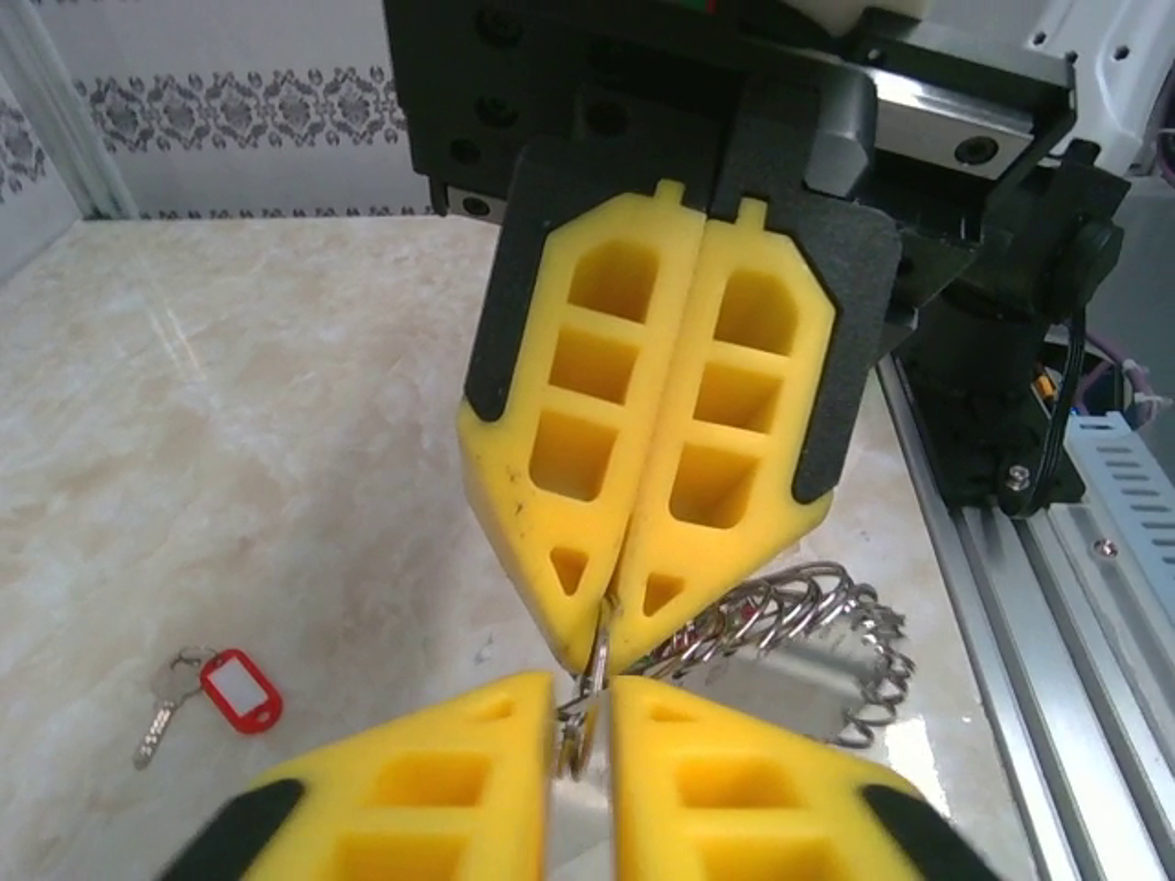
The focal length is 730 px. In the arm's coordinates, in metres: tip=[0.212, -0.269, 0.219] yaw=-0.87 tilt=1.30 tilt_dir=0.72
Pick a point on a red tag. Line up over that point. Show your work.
Red tag: pixel (235, 692)
Spot straight below the gripper: below the picture
Error right in the picture ≈ -0.168 m
Error up in the picture ≈ 0.118 m
Picture right, in the arm's axes = (cos(yaw), sin(yaw)) = (cos(-0.87), sin(-0.87)) = (0.645, -0.764)
Picture up, in the arm's axes = (-sin(yaw), cos(yaw)) = (0.764, 0.645)
Move = error right · picture right + error up · picture up = -0.168 · (0.645, -0.764) + 0.118 · (0.764, 0.645) = (-0.018, 0.204) m
Goal = tip + move = (0.212, -0.269) + (-0.018, 0.204) = (0.194, -0.065) m
Distance to move = √((-0.018)² + 0.204²) = 0.205 m
Lined up already (within 0.02 m)? 0.205 ≥ 0.02, so no
